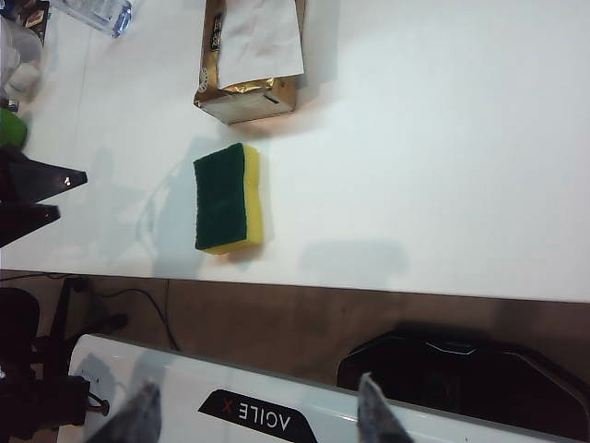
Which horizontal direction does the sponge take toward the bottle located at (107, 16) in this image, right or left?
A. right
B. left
B

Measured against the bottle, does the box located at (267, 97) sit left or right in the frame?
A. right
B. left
A

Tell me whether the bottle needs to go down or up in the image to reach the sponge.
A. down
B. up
A

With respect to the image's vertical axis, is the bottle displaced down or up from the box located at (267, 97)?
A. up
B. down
A

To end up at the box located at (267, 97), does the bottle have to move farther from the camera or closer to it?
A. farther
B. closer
B

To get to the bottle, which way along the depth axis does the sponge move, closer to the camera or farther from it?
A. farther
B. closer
A

